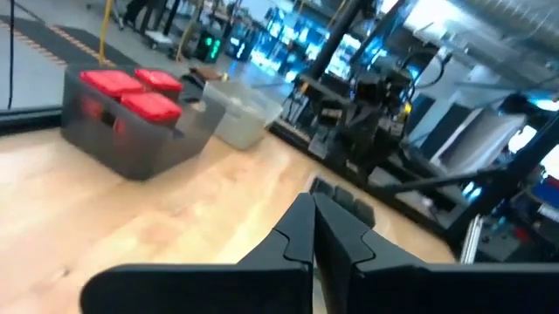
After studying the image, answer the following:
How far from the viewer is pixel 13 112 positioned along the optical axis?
29.9 centimetres

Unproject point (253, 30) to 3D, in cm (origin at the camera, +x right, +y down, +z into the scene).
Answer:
(-40.6, -188.0, 410.7)

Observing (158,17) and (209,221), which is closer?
(209,221)

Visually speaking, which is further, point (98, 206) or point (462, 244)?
point (462, 244)

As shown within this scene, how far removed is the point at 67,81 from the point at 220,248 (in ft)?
0.791

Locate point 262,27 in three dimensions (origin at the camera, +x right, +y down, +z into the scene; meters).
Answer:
(-0.277, -1.914, 4.070)

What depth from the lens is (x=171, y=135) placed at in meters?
0.331

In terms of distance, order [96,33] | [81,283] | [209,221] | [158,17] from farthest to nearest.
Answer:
[158,17] → [96,33] → [209,221] → [81,283]

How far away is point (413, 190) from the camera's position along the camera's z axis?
72.9 centimetres

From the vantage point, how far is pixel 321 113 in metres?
0.626

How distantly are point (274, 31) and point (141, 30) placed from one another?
1.832 metres

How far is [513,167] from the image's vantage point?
0.656 meters

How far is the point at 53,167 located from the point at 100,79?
105mm

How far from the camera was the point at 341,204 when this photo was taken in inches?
14.67

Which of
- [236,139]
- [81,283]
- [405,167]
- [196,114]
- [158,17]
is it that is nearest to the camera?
[81,283]

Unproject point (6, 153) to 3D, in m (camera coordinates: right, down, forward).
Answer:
(-0.260, -0.006, 0.265)

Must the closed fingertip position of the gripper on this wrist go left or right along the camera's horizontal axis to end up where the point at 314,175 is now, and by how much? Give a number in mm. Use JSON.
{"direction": "right", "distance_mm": 67}

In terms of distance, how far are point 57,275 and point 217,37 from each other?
446.8cm

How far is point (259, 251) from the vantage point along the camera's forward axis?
0.203ft

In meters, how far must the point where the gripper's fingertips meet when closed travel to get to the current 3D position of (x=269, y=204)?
0.339

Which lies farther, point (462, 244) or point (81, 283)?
point (462, 244)

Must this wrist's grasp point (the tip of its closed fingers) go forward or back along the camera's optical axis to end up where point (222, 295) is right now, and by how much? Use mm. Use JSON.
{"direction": "back", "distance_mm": 74}

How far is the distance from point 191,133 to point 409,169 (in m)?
0.869

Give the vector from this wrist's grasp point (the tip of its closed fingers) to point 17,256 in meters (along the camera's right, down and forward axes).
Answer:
(-0.197, 0.050, 0.089)

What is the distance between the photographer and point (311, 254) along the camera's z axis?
62mm

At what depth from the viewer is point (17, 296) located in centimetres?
18.0

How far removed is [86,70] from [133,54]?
3455mm
